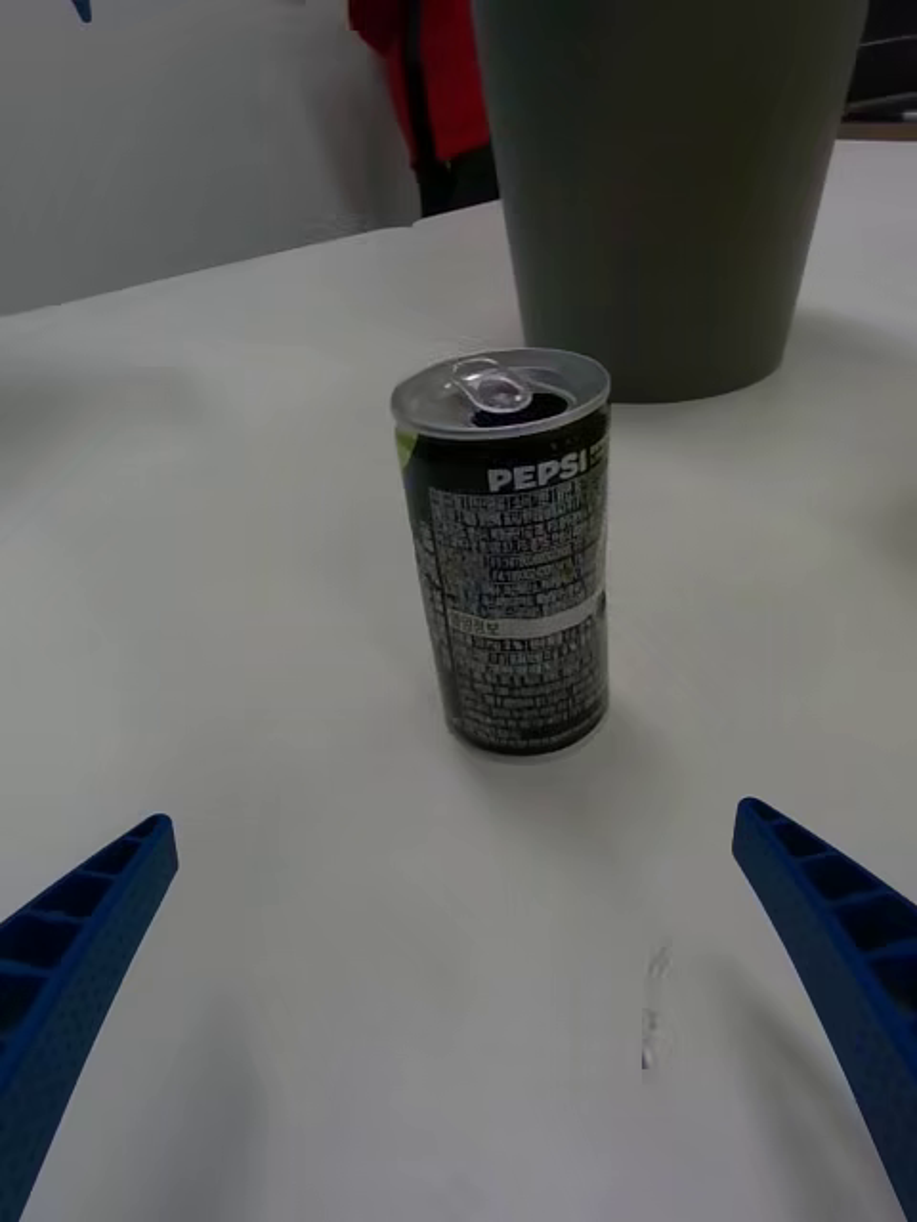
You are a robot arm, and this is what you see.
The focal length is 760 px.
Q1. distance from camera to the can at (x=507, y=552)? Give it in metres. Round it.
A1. 0.18 m

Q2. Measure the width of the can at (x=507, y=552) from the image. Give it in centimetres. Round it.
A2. 5 cm

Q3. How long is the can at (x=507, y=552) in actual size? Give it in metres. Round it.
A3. 0.11 m

